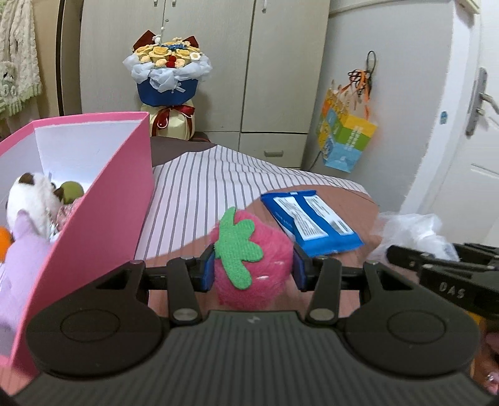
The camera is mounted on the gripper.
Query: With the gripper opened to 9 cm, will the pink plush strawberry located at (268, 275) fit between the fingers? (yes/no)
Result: yes
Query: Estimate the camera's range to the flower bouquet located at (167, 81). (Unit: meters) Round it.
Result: 0.57 m
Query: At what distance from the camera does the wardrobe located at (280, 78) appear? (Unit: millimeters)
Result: 930 mm
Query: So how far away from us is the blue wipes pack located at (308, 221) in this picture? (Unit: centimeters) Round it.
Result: 25 cm
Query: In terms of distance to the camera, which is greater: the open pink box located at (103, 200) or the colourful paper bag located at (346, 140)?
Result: the colourful paper bag
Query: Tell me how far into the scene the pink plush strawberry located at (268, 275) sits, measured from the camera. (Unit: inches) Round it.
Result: 5 in
